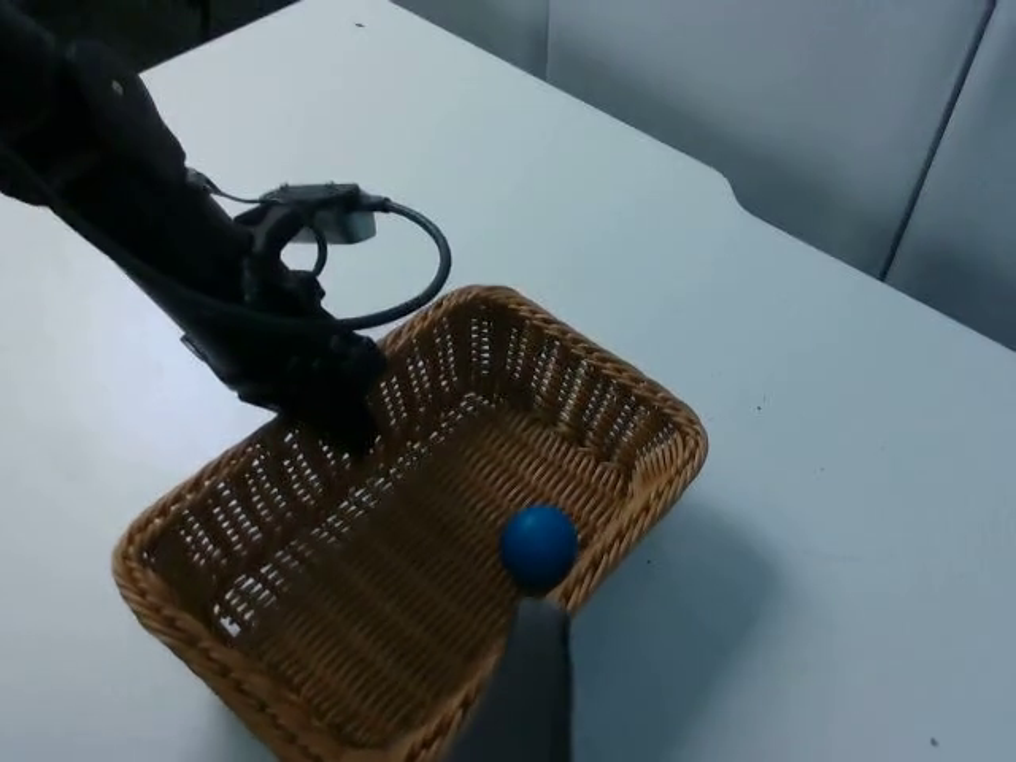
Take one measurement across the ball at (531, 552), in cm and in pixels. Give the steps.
Actual span ≈ 4.8 cm
Edges: (509, 575), (569, 516)
Span in pixels = √((569 - 509)² + (575 - 516)²) = 84 px
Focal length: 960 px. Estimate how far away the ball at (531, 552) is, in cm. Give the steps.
Depth = focal length · actual span / span in pixels = 960 · 4.8 / 84 = 54.9 cm
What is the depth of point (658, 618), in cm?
55.1
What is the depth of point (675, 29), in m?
0.82
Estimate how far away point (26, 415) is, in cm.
64.1
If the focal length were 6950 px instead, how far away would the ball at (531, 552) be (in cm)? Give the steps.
Depth = focal length · actual span / span in pixels = 6950 · 4.8 / 84 = 397.1 cm
